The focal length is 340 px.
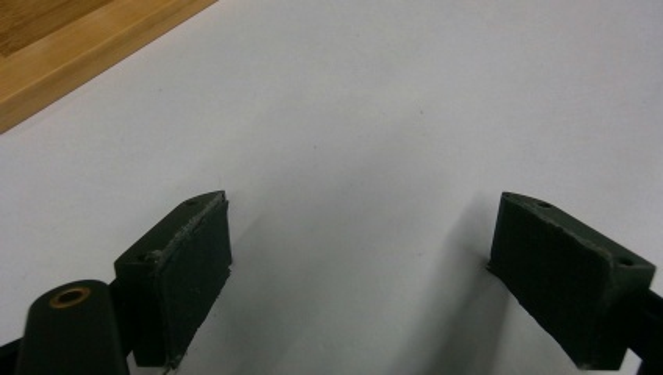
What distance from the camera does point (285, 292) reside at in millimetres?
103

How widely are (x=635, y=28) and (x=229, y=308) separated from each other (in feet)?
0.705

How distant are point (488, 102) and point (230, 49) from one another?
113 millimetres

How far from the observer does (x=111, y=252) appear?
0.354 feet

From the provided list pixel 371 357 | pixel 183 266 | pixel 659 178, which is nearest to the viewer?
pixel 183 266

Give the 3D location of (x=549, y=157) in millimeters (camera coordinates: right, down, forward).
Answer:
(82, -12, 127)

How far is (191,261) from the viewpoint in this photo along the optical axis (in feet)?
0.230

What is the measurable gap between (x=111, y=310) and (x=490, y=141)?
12.8 centimetres

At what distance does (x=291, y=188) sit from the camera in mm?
119

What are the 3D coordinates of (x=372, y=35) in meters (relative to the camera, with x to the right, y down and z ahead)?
(0.019, -0.070, 0.156)

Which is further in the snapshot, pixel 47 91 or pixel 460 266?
pixel 47 91

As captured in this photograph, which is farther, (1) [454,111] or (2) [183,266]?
(1) [454,111]

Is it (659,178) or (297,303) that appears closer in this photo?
(297,303)

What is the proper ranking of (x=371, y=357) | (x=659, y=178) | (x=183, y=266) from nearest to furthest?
(x=183, y=266) → (x=371, y=357) → (x=659, y=178)

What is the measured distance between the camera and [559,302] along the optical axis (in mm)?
71

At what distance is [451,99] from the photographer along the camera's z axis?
0.139 meters

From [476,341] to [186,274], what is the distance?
0.082 m

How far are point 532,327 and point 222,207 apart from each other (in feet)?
0.313

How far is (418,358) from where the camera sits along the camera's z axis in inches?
3.76

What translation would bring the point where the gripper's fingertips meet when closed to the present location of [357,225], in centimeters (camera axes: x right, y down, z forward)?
(-0.1, 0.5, 0.0)

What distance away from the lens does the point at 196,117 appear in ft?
0.434

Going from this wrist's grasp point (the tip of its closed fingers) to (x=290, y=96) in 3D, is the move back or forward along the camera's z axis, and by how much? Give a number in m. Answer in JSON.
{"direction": "forward", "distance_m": 0.025}

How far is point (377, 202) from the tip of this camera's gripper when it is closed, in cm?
0.8

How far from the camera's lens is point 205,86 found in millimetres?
140

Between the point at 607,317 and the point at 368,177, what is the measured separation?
0.076 m

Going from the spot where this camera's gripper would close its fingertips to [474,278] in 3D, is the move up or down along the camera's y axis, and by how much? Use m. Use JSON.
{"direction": "down", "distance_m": 0.021}

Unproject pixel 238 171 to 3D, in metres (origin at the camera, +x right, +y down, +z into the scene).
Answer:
(-0.034, -0.006, 0.122)
